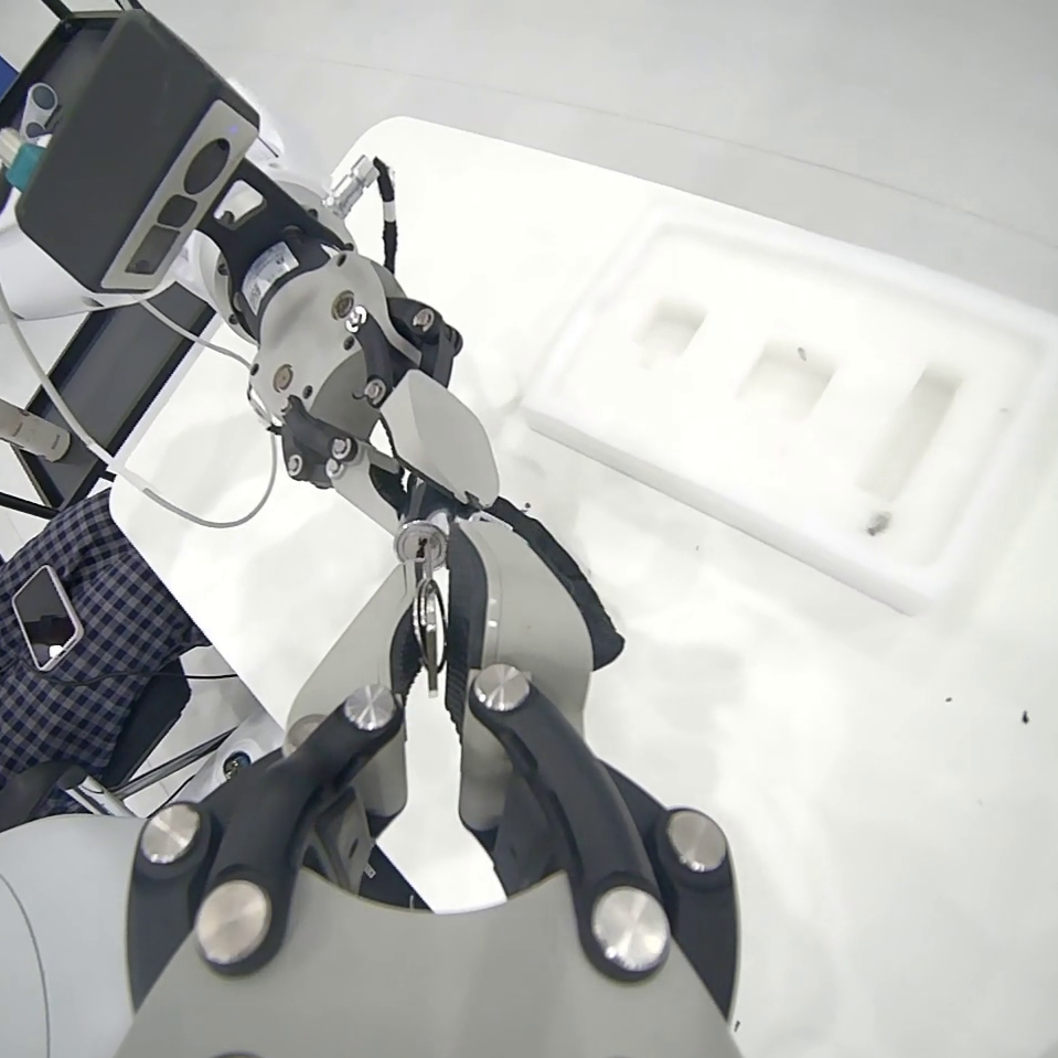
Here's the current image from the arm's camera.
At its longest, the white foam tray at (848, 406) measures roughly 0.314 meters.
